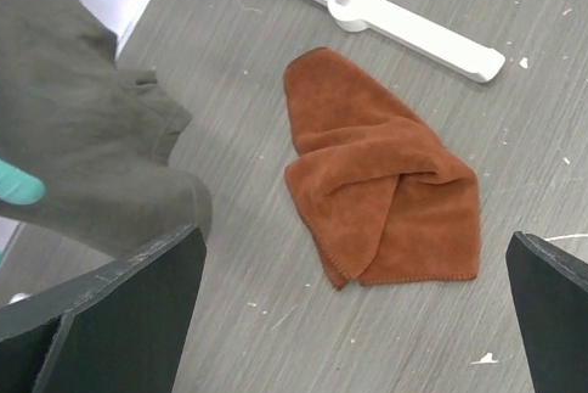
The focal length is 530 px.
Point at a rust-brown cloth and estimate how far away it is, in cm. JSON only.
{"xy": [384, 191], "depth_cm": 48.9}
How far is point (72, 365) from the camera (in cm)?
8.2
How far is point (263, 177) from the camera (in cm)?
58.7
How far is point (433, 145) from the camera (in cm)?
48.3
